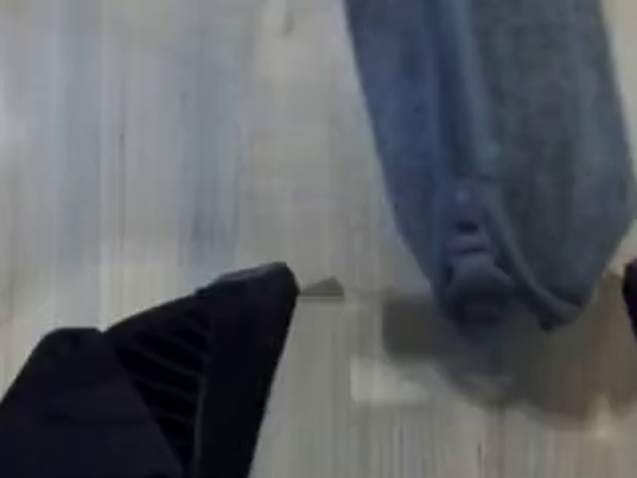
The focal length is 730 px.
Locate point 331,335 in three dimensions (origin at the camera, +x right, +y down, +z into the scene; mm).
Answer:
(5, 36, 272)

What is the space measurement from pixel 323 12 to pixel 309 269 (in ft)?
0.311

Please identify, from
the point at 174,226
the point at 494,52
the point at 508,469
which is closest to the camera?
the point at 494,52

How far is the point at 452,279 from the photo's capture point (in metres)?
0.181

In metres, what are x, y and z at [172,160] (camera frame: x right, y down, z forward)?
(-0.053, -0.029, 0.285)

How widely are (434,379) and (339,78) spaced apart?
0.116 meters

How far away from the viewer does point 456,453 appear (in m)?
0.263

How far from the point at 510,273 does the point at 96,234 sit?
0.568 feet

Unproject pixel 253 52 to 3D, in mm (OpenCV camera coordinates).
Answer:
(-23, -69, 277)

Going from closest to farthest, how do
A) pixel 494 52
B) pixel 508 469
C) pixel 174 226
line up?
1. pixel 494 52
2. pixel 508 469
3. pixel 174 226

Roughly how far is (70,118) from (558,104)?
189 millimetres

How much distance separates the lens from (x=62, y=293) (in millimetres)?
294

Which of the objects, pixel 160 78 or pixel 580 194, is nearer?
pixel 580 194

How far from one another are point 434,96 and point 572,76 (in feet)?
0.130

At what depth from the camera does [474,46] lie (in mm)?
169

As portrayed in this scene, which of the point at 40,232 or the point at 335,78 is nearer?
the point at 335,78

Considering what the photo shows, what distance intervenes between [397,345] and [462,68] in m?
0.126

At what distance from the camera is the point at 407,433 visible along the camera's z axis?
267 mm

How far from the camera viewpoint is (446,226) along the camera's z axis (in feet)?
0.586

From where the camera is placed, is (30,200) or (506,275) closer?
(506,275)

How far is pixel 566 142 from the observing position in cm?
18.3

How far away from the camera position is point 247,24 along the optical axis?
278 millimetres

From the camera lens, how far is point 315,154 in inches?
10.74
